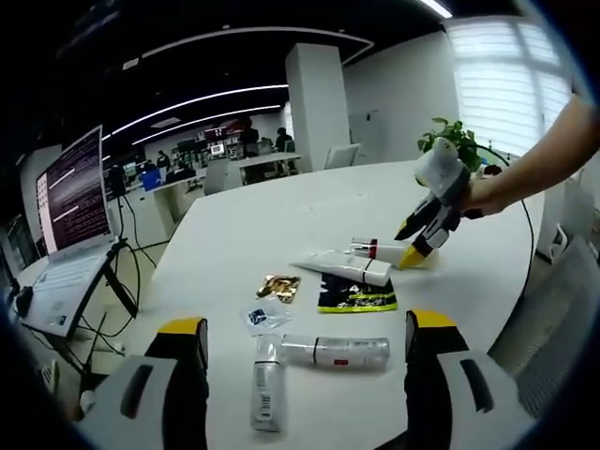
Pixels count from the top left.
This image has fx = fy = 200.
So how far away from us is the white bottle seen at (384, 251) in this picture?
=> 326 millimeters.
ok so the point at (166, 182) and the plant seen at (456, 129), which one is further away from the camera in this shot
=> The point at (166, 182).
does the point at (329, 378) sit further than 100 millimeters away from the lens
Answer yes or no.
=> Yes.
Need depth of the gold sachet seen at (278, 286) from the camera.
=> 330 millimeters.
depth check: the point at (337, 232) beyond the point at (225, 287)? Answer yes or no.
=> Yes.
